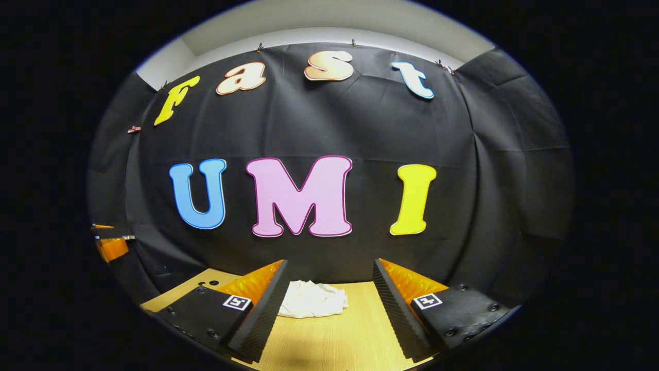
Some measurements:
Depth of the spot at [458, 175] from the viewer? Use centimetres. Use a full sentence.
In camera coordinates, the spot at [458, 175] has a depth of 59.2 cm.
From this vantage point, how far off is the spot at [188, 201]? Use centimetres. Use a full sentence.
Seen from the camera, the spot at [188, 201] lies at a depth of 47.5 cm.
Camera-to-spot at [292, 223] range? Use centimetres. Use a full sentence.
The range from the camera to the spot at [292, 223] is 53.4 cm.
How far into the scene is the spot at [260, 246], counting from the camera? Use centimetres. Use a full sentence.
The spot at [260, 246] lies at roughly 55.1 cm from the camera.
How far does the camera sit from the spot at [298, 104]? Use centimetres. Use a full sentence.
Relative to the camera, the spot at [298, 104] sits at a depth of 52.8 cm.
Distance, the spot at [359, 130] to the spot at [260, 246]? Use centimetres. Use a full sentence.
The segment joining the spot at [359, 130] and the spot at [260, 246] has a length of 60.6 cm.
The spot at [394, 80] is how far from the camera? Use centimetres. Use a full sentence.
The camera is separated from the spot at [394, 80] by 56.6 cm.
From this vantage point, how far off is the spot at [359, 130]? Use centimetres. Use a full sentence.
Looking through the camera, the spot at [359, 130] is about 54.9 cm away.
